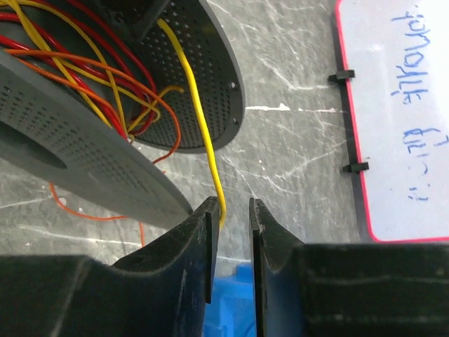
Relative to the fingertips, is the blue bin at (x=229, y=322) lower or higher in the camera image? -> lower
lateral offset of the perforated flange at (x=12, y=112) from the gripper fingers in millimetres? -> left: 74 mm
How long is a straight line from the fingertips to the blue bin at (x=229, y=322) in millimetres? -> 178 mm
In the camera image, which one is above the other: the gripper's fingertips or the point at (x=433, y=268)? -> the gripper's fingertips
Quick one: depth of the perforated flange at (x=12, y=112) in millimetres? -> 102 mm
